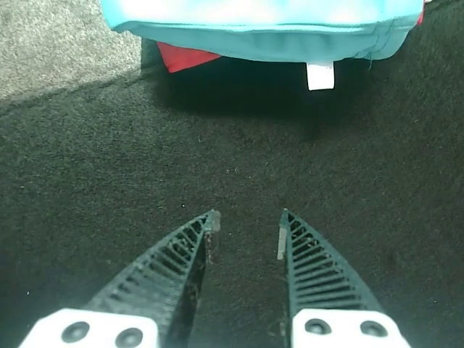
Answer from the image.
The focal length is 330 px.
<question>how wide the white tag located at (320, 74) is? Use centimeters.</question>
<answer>I'd put it at 1.5 centimeters.</answer>
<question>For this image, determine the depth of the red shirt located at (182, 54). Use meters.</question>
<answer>The red shirt located at (182, 54) sits about 0.178 meters away.</answer>
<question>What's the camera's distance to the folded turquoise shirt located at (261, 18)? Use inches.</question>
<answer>The folded turquoise shirt located at (261, 18) sits about 6.2 inches away.</answer>
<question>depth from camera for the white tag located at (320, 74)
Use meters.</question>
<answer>About 0.181 meters from the camera.</answer>
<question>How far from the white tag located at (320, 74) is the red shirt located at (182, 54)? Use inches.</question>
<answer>I'd say 3.0 inches.</answer>
